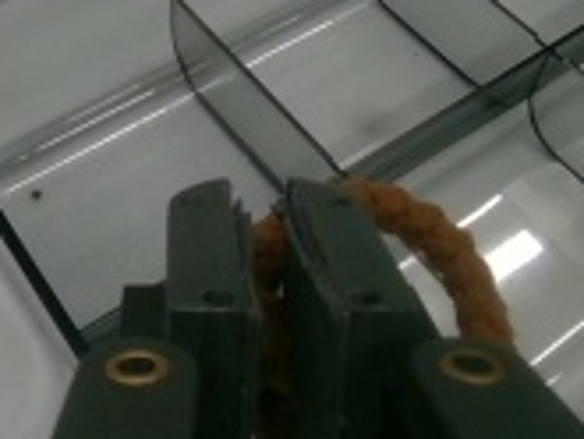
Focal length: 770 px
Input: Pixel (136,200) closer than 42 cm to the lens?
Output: Yes
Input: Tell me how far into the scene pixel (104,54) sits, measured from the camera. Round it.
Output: Roughly 17 cm.
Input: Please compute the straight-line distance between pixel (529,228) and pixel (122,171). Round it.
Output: Straight line: 9 cm.
